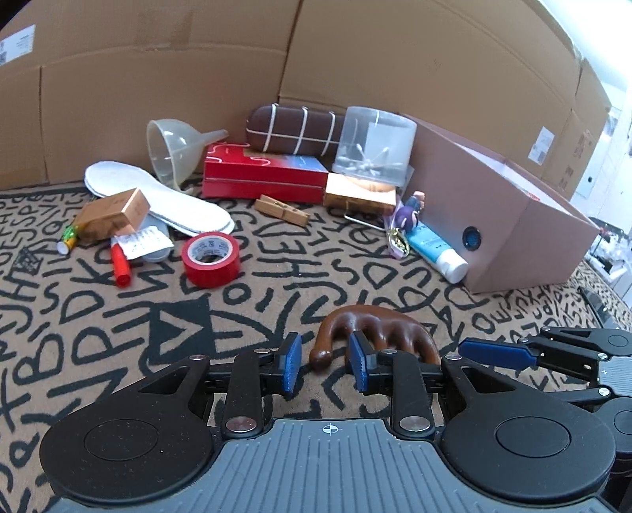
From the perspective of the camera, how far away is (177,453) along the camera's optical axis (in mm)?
46

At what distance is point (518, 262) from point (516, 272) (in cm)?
2.0

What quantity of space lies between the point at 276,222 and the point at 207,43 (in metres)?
0.247

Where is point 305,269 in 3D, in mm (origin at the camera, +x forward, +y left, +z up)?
(255, 19, -2)

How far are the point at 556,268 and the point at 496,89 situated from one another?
337 millimetres

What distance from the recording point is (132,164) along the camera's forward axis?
318 millimetres

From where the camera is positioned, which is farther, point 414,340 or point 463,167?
point 463,167

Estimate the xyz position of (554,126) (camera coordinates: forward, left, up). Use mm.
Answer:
(498, -558, 348)

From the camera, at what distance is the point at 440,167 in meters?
0.328

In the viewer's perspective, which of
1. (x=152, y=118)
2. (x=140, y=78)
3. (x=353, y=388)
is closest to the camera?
(x=353, y=388)

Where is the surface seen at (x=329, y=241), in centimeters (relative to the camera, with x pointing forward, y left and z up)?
(30.2, -0.2, 2.7)

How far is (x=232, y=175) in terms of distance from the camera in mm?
296

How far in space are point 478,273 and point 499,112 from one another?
389mm

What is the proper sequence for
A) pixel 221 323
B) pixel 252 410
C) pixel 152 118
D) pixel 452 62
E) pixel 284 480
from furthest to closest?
1. pixel 452 62
2. pixel 152 118
3. pixel 221 323
4. pixel 252 410
5. pixel 284 480

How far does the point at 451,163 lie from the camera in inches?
12.14

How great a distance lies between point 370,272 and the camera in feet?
0.902

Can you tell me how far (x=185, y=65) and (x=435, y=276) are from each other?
0.386 metres

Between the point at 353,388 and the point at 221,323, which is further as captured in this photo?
the point at 221,323

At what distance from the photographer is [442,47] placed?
335 mm

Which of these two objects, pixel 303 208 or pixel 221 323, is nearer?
pixel 221 323

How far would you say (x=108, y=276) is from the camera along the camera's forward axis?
0.634 feet

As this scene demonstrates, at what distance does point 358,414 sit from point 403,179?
0.899 feet

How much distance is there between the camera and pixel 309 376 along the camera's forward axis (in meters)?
0.173
